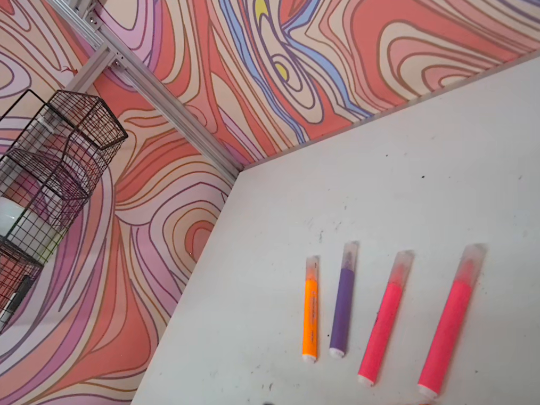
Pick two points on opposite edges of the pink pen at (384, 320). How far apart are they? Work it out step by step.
True size ≈ 13.4 cm
Edges: (364, 384), (406, 251)
Size in pixels = √((406 - 364)² + (384 - 251)²) = 139 px
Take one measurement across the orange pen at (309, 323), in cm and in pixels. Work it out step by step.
True size ≈ 13.1 cm
Edges: (309, 362), (311, 257)
Size in pixels = √((311 - 309)² + (362 - 257)²) = 105 px
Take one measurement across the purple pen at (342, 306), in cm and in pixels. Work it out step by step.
True size ≈ 13.3 cm
Edges: (337, 357), (350, 241)
Size in pixels = √((350 - 337)² + (357 - 241)²) = 117 px
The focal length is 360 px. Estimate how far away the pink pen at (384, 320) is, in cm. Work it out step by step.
Depth = focal length · true size / size in pixels = 360 · 13.4 / 139 = 34.7 cm
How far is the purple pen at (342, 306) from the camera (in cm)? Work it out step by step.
Depth = focal length · true size / size in pixels = 360 · 13.3 / 117 = 40.9 cm
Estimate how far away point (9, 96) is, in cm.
63.2
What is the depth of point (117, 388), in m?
0.678
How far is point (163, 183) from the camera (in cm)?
78.7
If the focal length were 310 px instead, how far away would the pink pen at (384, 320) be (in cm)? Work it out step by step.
Depth = focal length · true size / size in pixels = 310 · 13.4 / 139 = 29.9 cm
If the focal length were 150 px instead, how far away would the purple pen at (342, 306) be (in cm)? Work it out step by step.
Depth = focal length · true size / size in pixels = 150 · 13.3 / 117 = 17.1 cm
